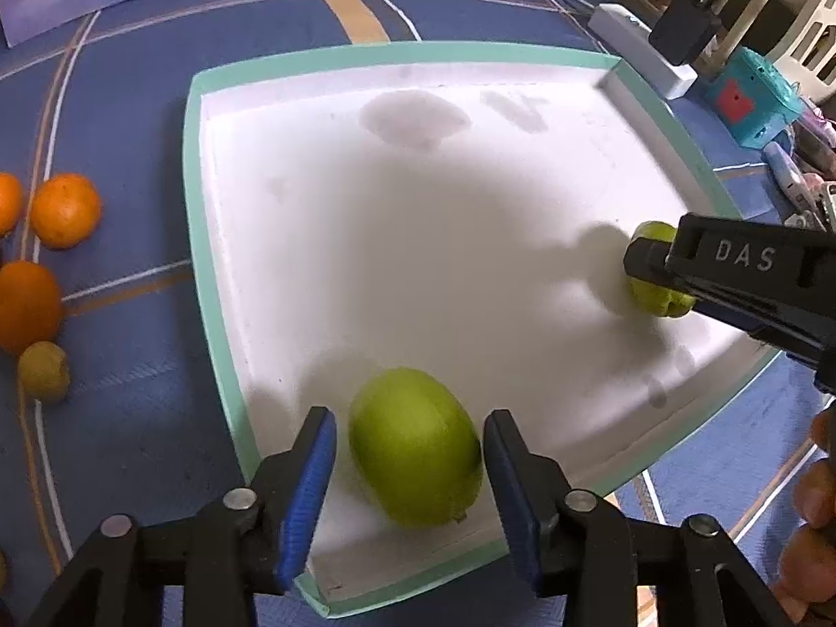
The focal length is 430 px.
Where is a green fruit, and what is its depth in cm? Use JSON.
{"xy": [415, 446], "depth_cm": 11.1}
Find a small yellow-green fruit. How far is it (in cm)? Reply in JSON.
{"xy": [43, 367], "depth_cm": 11.6}
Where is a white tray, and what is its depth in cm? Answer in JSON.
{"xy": [434, 206], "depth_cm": 19.6}
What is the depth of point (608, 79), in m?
0.269
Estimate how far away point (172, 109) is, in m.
0.196
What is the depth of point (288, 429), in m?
0.144
